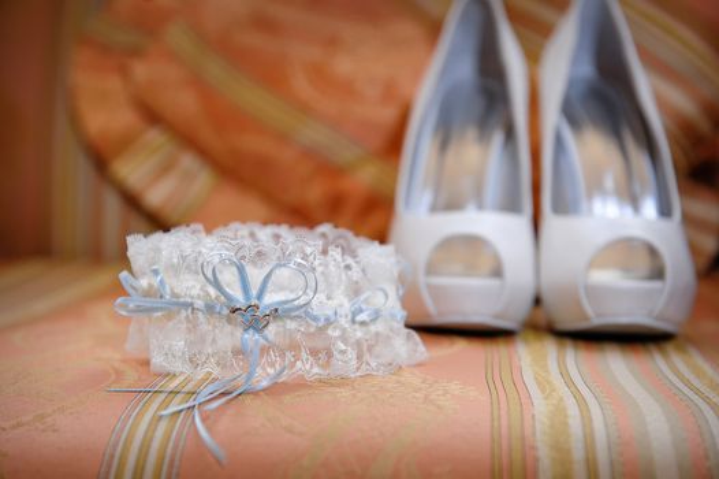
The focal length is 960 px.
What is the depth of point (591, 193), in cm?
55.7
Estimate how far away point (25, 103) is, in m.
0.70
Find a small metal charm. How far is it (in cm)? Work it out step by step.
Position in the image: (254, 316)
Edges: (230, 312), (276, 316)
Span in the image = √((276 - 230)² + (316 - 312)²) = 46 px
True span ≈ 1.9 cm
Distance from the camera = focal length · true span / span in the image = 960 · 1.9 / 46 = 39.7 cm
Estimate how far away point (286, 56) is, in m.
0.64
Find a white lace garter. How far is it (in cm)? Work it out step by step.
Position in the image: (263, 308)
Edges: (115, 303), (402, 311)
Span in the image = √((402 - 115)² + (311 - 303)²) = 287 px
True span ≈ 12.2 cm
Distance from the camera = focal length · true span / span in the image = 960 · 12.2 / 287 = 40.8 cm
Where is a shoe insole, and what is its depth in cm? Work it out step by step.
Position in the image: (611, 173)
Edges: (588, 77), (634, 278)
Span in the image = √((634 - 588)² + (278 - 77)²) = 206 px
True span ≈ 11.9 cm
Distance from the camera = focal length · true span / span in the image = 960 · 11.9 / 206 = 55.5 cm
